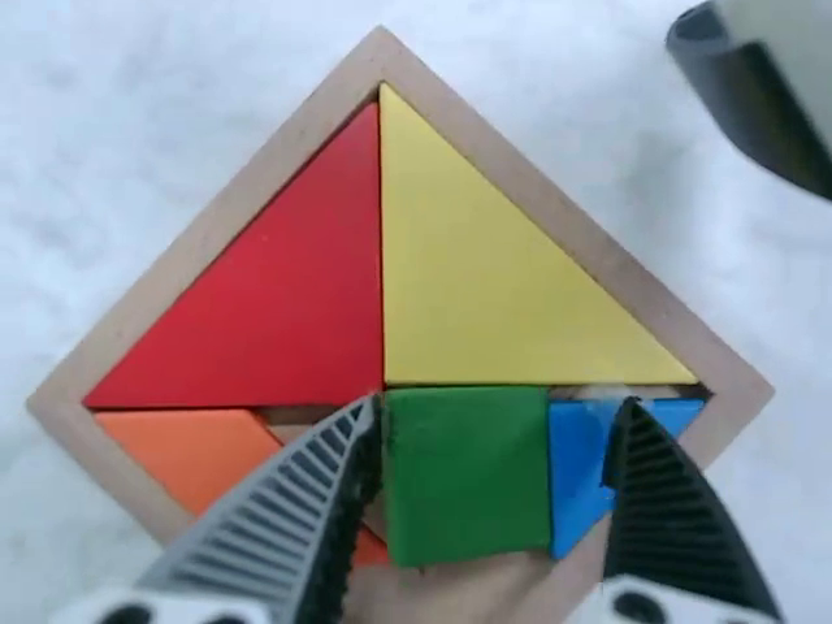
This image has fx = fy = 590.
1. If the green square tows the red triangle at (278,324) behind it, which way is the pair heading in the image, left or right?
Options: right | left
right
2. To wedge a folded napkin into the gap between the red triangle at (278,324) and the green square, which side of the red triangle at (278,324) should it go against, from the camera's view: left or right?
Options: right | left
right
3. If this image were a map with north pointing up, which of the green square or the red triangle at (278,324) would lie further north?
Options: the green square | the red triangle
the red triangle
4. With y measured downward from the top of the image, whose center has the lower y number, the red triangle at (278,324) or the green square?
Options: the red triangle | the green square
the red triangle
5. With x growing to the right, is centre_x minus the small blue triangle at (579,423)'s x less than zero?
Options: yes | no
yes
